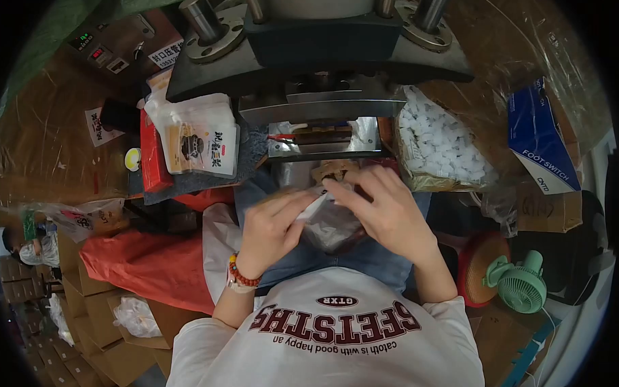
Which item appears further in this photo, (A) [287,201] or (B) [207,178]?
(B) [207,178]

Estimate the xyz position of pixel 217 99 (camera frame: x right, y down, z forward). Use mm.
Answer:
(-175, -183, 346)

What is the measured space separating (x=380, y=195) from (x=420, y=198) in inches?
15.54

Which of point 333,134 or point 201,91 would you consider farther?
point 333,134

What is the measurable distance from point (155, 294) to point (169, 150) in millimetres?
414

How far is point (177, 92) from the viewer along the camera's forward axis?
12.7 cm

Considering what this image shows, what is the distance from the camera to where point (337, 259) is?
53.1cm

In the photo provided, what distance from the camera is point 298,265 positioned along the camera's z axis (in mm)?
520

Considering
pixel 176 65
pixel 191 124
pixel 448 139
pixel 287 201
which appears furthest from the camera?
pixel 191 124

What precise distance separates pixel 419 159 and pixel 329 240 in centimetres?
31.7

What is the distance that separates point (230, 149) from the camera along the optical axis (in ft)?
1.250

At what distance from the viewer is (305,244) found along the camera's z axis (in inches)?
21.50

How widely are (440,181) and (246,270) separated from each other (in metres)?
0.350

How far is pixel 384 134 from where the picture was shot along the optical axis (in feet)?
1.266

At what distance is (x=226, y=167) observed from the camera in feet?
1.276

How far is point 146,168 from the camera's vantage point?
0.358m

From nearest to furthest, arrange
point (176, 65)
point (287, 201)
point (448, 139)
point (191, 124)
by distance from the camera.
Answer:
point (176, 65)
point (287, 201)
point (448, 139)
point (191, 124)

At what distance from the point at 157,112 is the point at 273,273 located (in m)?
0.475

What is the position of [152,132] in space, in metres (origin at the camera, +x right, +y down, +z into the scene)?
(-0.358, -0.146, 0.367)

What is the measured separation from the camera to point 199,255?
793 mm

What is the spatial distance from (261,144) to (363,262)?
0.380 m

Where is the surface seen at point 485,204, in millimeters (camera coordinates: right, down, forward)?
(441, 20, 385)

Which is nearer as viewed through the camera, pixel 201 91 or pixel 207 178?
pixel 201 91
